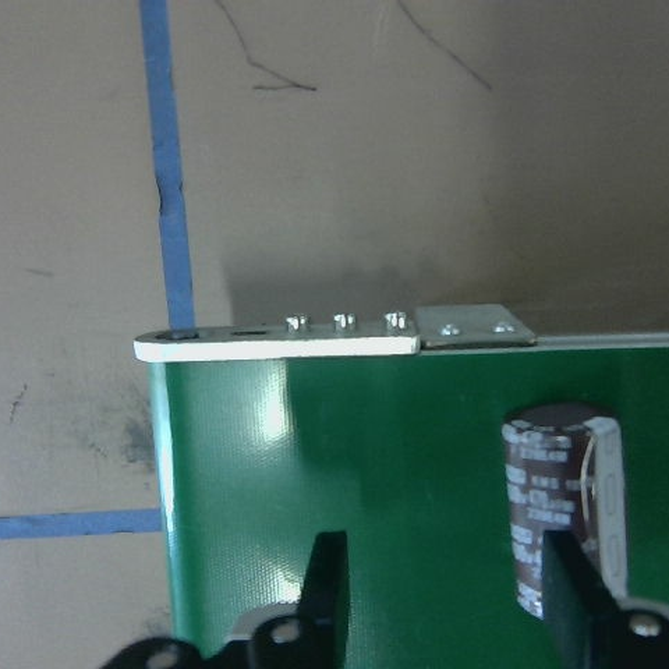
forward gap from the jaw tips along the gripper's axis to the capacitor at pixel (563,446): 16 mm
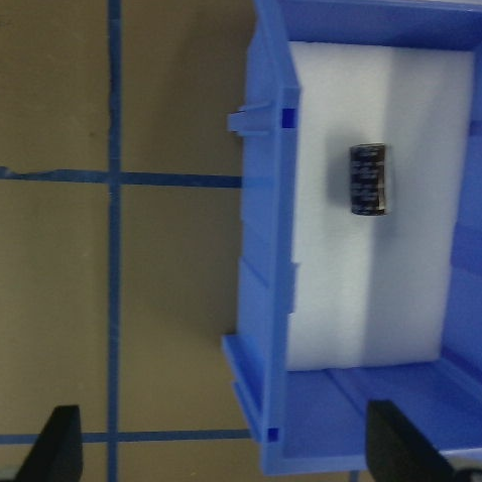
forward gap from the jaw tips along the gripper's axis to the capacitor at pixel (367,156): 210 mm
